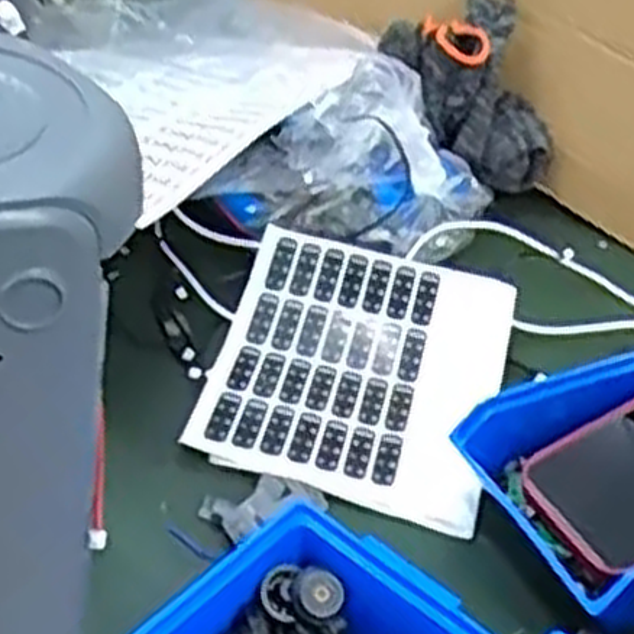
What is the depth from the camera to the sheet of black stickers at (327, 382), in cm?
65.3
